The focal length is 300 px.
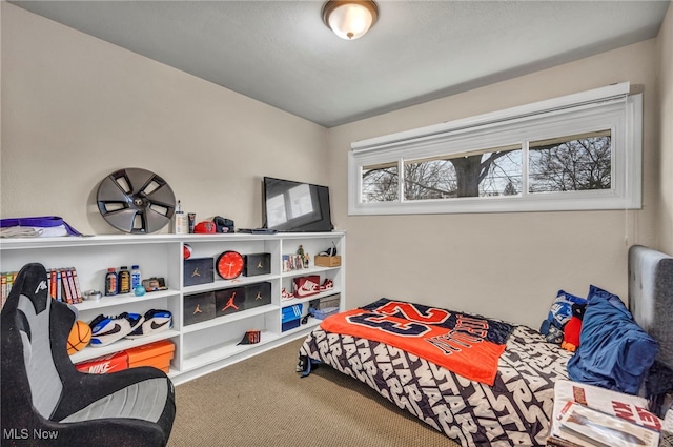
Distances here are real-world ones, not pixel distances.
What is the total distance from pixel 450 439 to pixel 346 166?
2.93 meters

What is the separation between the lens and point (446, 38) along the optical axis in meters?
2.11

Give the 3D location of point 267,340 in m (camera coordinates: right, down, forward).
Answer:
(-0.70, 1.19, 3.02)

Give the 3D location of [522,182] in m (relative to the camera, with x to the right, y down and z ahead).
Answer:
(1.66, -0.37, 2.66)

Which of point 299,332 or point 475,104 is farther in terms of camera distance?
point 299,332

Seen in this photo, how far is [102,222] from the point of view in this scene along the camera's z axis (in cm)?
218

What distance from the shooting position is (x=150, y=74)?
7.97ft

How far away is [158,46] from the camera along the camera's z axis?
2.26 metres

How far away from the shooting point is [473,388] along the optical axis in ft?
5.76

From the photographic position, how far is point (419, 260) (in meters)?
3.21

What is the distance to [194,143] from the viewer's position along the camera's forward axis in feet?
8.85

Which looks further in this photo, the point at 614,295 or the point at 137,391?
the point at 614,295

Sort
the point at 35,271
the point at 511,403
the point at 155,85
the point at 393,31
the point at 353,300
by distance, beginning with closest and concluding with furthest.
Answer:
1. the point at 35,271
2. the point at 511,403
3. the point at 393,31
4. the point at 155,85
5. the point at 353,300

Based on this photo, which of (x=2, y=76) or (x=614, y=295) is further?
(x=614, y=295)

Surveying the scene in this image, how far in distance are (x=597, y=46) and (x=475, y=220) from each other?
5.08 feet

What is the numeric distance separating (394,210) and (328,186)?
1049mm

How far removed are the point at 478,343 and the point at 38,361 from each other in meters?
2.46

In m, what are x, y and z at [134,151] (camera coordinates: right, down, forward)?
(-1.60, -0.56, 2.34)

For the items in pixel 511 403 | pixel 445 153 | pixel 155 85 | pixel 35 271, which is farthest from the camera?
pixel 445 153

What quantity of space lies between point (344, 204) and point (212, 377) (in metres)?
2.34

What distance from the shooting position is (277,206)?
3.30m

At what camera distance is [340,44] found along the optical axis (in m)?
2.18

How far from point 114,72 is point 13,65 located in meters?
0.54
